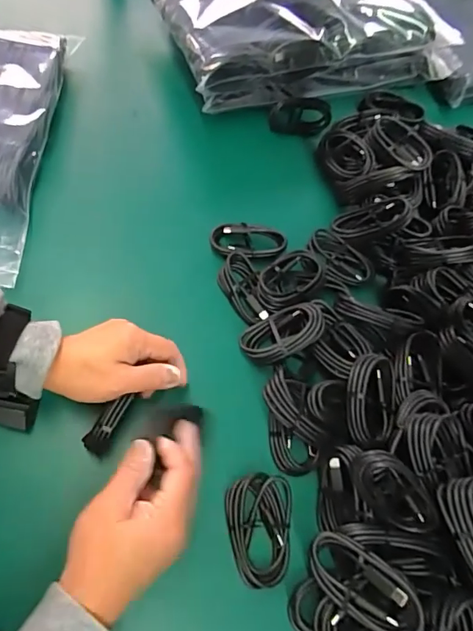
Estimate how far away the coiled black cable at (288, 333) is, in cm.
41.6
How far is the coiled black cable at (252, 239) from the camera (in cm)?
47.0
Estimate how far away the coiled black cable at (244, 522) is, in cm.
35.9
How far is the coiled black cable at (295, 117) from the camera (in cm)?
55.6
